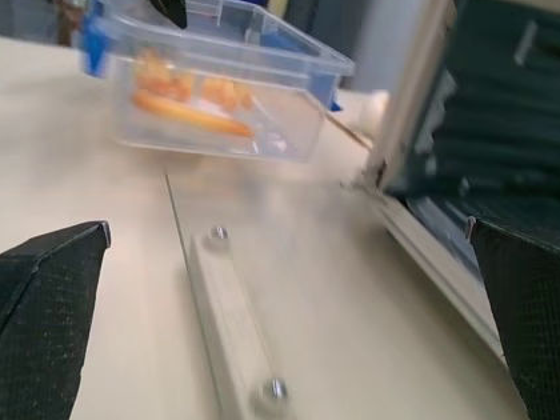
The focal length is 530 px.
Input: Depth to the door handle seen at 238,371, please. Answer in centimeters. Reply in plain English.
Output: The depth is 21.5 cm.
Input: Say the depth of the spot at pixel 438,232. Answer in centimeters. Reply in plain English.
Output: The spot at pixel 438,232 sits about 34.5 cm away.
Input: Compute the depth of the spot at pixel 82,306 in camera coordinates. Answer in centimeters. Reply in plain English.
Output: Maybe 8.7 cm.
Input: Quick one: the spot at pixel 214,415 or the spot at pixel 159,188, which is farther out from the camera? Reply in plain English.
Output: The spot at pixel 159,188 is the farther one.
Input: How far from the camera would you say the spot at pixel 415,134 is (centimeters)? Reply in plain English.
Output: The camera is 35.4 cm from the spot at pixel 415,134.
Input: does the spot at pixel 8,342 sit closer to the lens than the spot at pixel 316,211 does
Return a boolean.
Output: True
